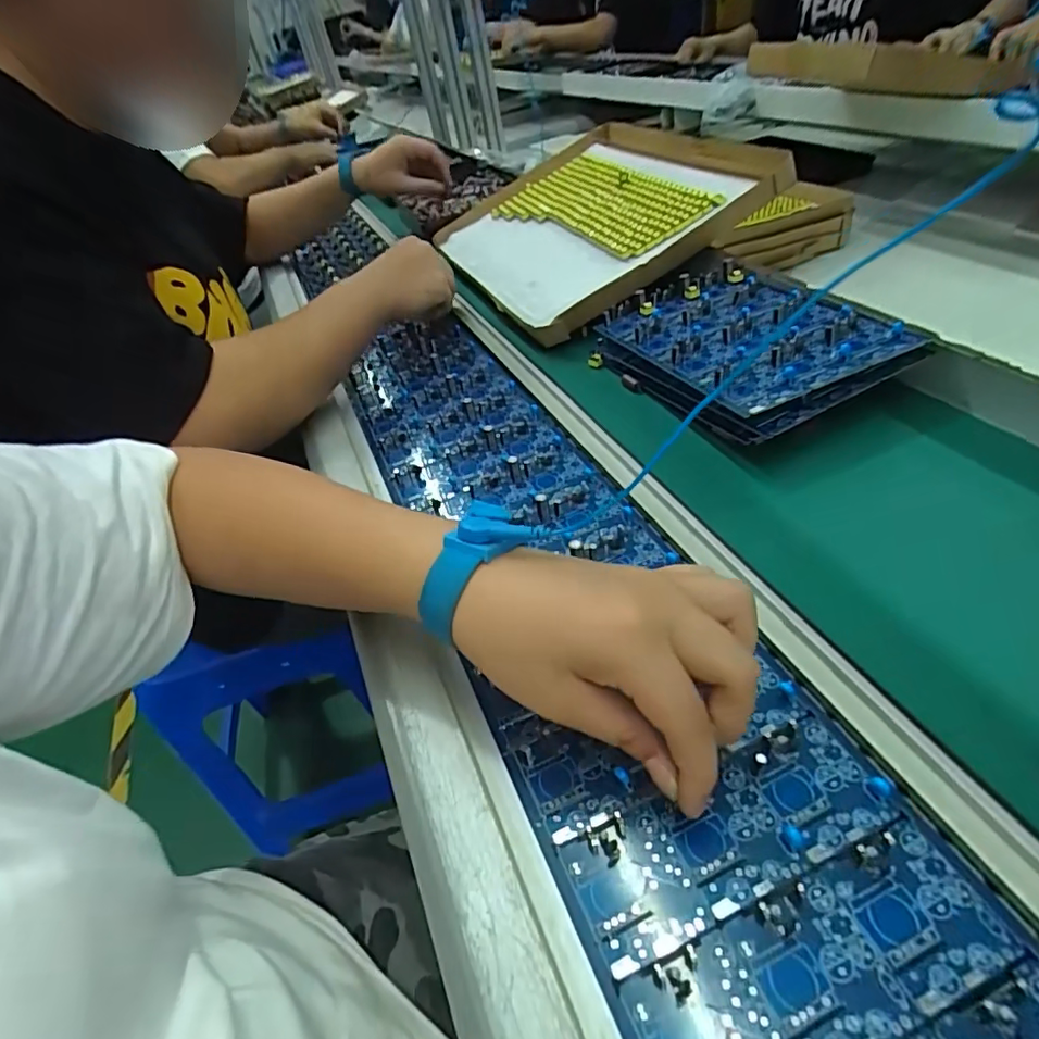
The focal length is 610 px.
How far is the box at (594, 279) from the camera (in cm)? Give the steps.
Endpoints: (523, 329), (787, 154)
Actual span ≈ 34.8 cm
Span in the image = sqrt((787 - 523)^2 + (329 - 154)^2) = 317 px
Distance from the camera = focal length * actual span / span in the image = 610 * 34.8 / 317 = 67.0 cm
